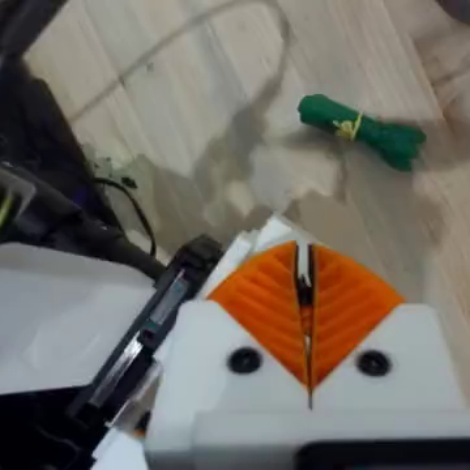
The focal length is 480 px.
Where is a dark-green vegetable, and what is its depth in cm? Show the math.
Pixel: (363, 127)
Edges: (303, 96), (419, 153)
Size in the image = √((419 − 303)² + (153 − 96)²) = 129 px
Actual size ≈ 9.8 cm
Distance = focal length × actual size / size in the image = 480 × 9.8 / 129 = 36.5 cm
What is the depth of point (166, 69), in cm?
39.3
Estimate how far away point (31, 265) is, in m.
0.172
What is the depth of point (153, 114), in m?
0.401
